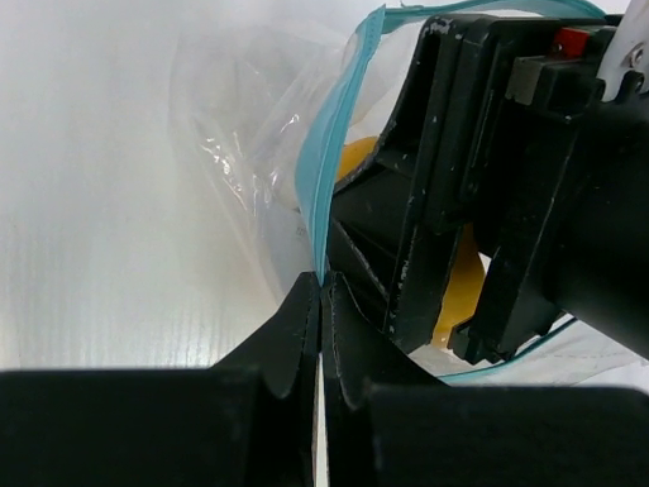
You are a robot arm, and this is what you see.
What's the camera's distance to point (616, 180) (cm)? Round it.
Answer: 12 centimeters.
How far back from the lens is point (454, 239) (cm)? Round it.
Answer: 14 centimeters.
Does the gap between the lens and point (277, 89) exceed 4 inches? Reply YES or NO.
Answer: YES.
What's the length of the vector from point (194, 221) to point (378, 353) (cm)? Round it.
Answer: 17 centimeters.
